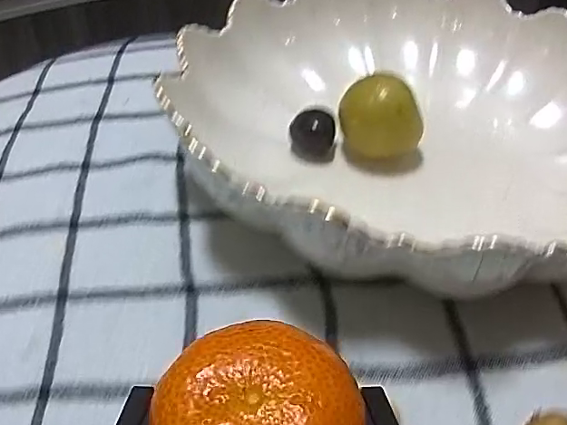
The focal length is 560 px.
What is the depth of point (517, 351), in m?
0.225
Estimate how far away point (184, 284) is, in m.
0.263
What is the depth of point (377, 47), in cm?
37.0
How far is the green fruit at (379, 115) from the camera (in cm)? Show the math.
Physical size ≈ 4.6 cm
Endpoints: (370, 74), (389, 158)
Apparent size = √((389 − 370)² + (158 − 74)²) = 86 px
Depth = focal length × physical size ÷ apparent size = 560 × 4.6 ÷ 86 = 30.0 cm
